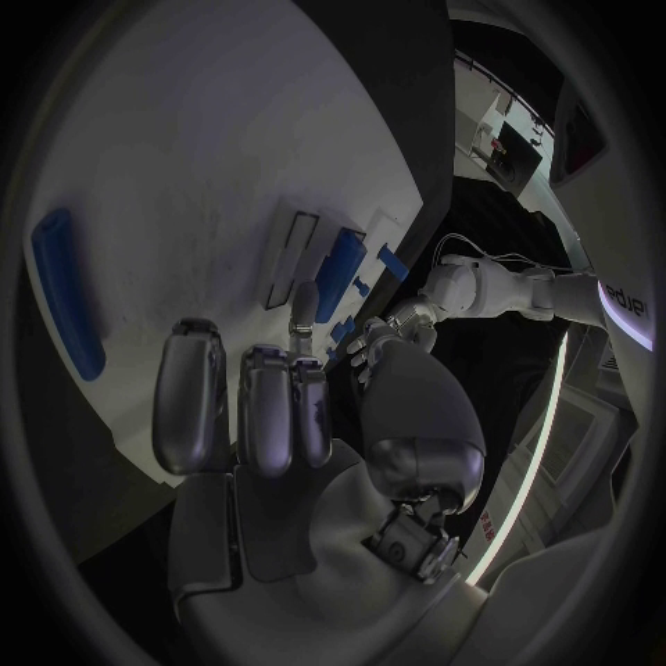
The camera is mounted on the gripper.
**Question:** depth of point column 164, row 280
Answer in m. Return JSON.
**Answer:** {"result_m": 0.059}

**Question:** Checking: how far is point column 346, row 267 from my camera right now, in m? Return JSON.
**Answer:** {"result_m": 0.125}

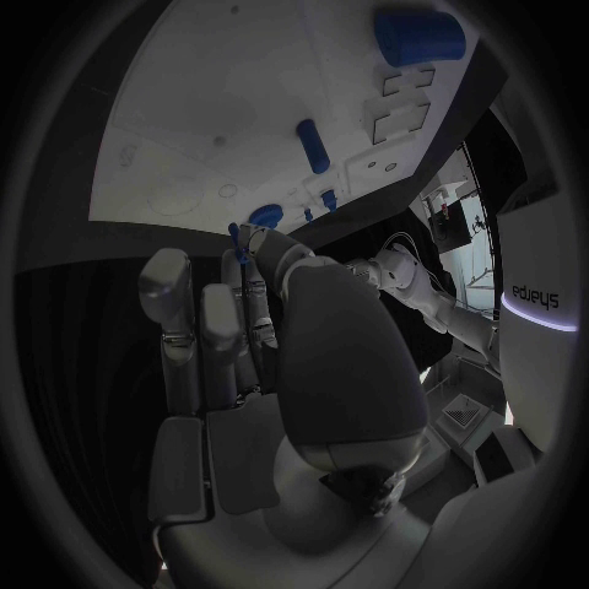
**Question:** depth of point column 302, row 122
Answer in m. Return JSON.
**Answer:** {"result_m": 0.115}

**Question:** Checking: how far is point column 182, row 144 from my camera right now, in m? Return JSON.
**Answer:** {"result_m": 0.089}

